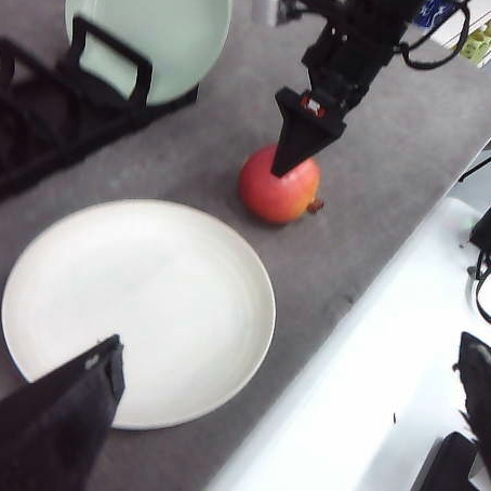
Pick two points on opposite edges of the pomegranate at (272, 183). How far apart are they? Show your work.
Real span ≈ 8.1 cm
Edges: (239, 187), (320, 179)
Span in the image = √((320 - 239)² + (187 - 179)²) = 81 px
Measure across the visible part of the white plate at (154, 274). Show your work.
Real span ≈ 20.3 cm
Edges: (27, 248), (255, 370)
Span in the image = √((255 - 27)² + (370 - 248)²) = 259 px
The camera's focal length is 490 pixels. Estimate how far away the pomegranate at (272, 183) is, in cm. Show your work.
Distance from the camera = focal length · real span / span in the image = 490 · 8.1 / 81 = 49.0 cm
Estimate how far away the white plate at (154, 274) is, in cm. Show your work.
Distance from the camera = focal length · real span / span in the image = 490 · 20.3 / 259 = 38.4 cm
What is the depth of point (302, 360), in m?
0.421
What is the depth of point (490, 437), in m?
0.106
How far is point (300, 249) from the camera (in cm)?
50.1
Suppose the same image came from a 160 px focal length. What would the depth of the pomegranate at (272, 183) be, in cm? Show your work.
Distance from the camera = focal length · real span / span in the image = 160 · 8.1 / 81 = 16.0 cm
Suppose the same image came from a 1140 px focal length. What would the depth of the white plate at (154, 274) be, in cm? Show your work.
Distance from the camera = focal length · real span / span in the image = 1140 · 20.3 / 259 = 89.4 cm
